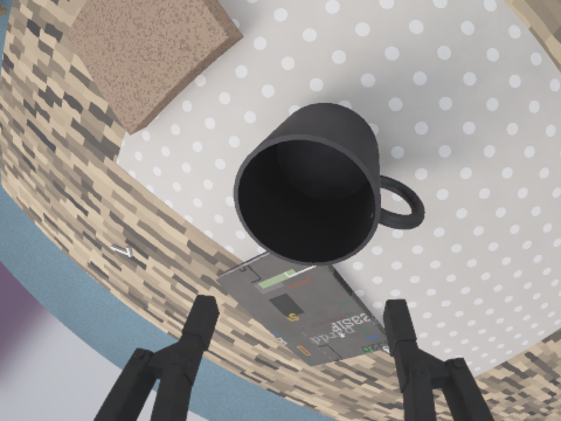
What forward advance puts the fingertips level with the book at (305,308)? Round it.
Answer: Approximately 15 centimetres.
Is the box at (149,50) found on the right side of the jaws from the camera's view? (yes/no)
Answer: No.
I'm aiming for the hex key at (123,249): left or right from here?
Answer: I'd say left.
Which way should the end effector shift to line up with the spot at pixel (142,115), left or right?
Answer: Left, no doubt.
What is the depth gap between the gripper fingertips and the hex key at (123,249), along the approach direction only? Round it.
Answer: I'd say 20 centimetres.
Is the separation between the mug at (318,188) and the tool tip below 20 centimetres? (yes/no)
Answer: Yes.
